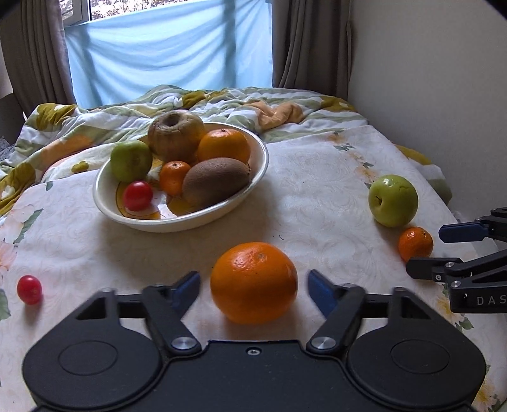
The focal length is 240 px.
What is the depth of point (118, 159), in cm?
22.9
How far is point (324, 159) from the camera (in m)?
0.300
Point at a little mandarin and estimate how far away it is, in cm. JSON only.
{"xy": [173, 177], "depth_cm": 22.1}
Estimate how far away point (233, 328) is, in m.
0.153
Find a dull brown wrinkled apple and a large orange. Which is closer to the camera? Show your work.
Dull brown wrinkled apple: pixel (176, 139), depth ~ 23.8 cm
Large orange: pixel (254, 282), depth ~ 12.6 cm
Compare the depths: 12.6 < 23.8
Closer to the camera: large orange
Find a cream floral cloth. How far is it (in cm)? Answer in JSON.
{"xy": [301, 196], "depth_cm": 24.7}
